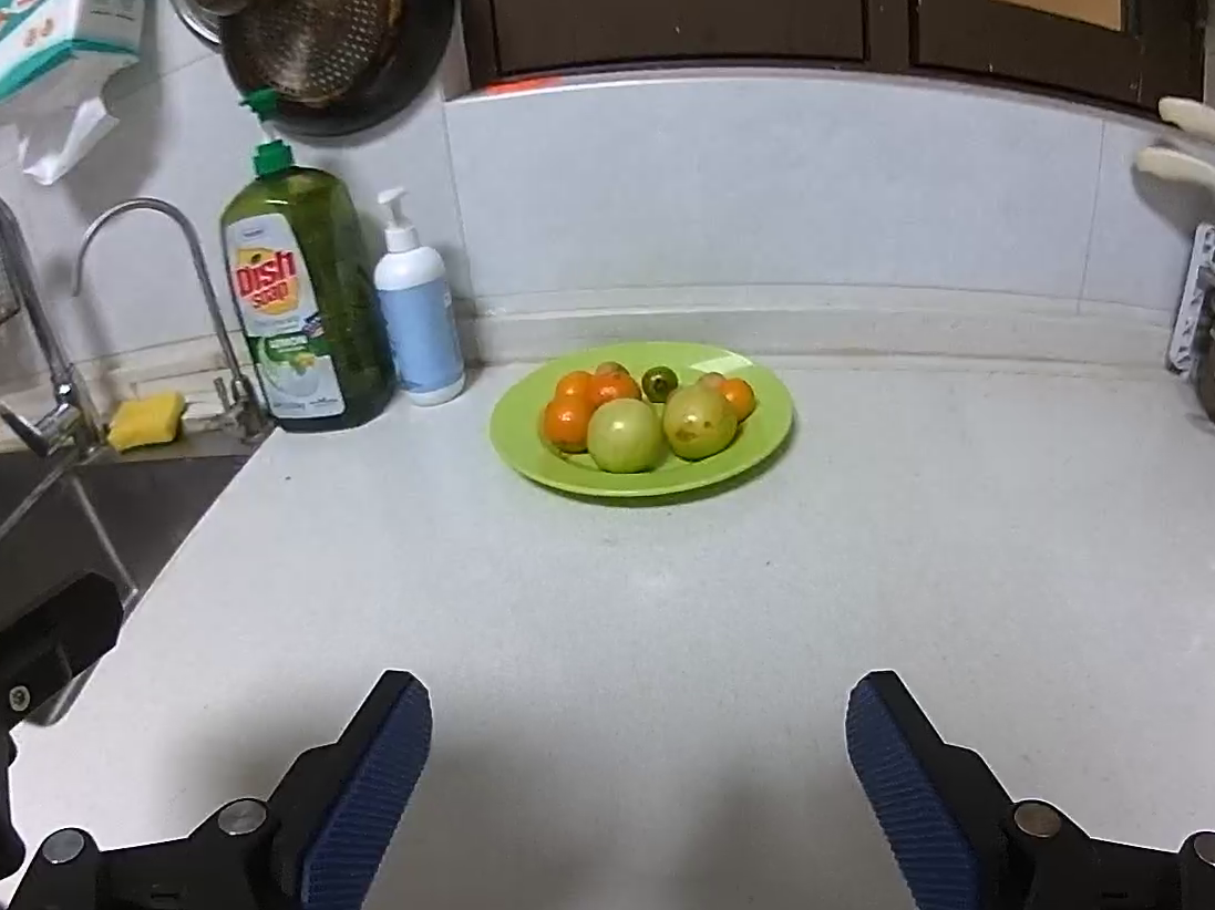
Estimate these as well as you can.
Q: Is the dish soap bottle at <304, 307> closer to the image's right edge than to its left edge?
1. no 2. yes
A: 1. no
Q: If the fruits were exchanged with the pump bottle at <420, 329>, would the fruits have to travel leftward in the camera's view?
1. yes 2. no
A: 1. yes
Q: Which horizontal direction in the camera image points from the dish soap bottle at <304, 307> toward the fruits: left or right?
1. right 2. left
A: 1. right
Q: Does the pump bottle at <420, 329> lie within pixel columns width / 2 to width?
1. yes 2. no
A: 2. no
